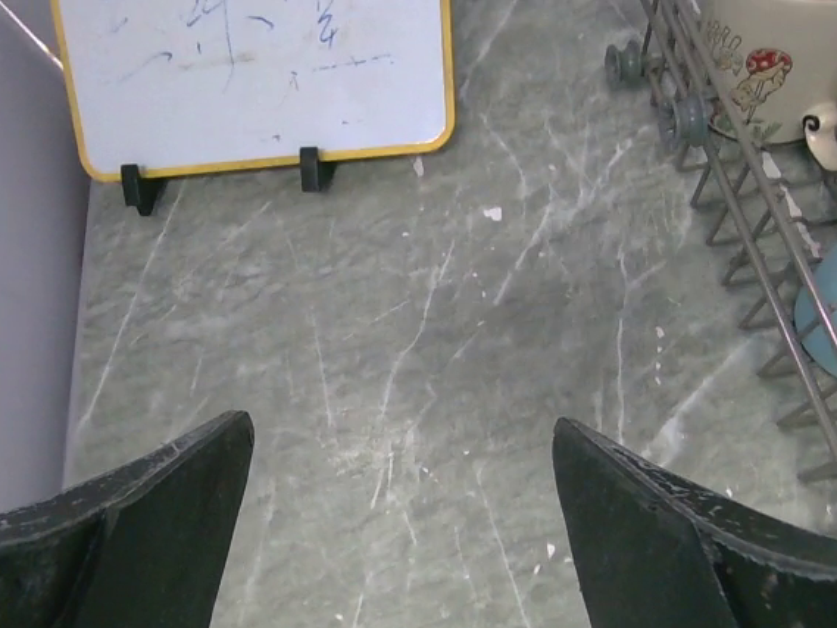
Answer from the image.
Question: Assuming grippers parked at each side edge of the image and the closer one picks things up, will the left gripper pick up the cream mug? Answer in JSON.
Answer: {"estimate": "no"}

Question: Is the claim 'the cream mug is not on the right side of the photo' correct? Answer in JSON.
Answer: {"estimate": "no"}

